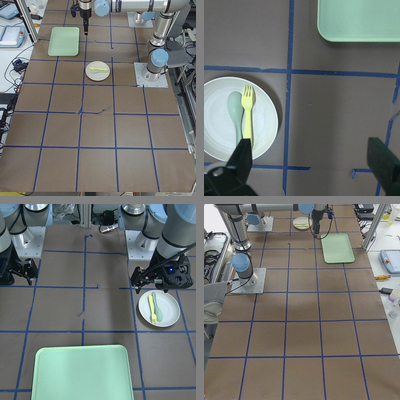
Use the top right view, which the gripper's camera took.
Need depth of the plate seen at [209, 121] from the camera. ~44.2 cm.
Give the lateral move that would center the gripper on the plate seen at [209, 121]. 21.4 cm to the left.
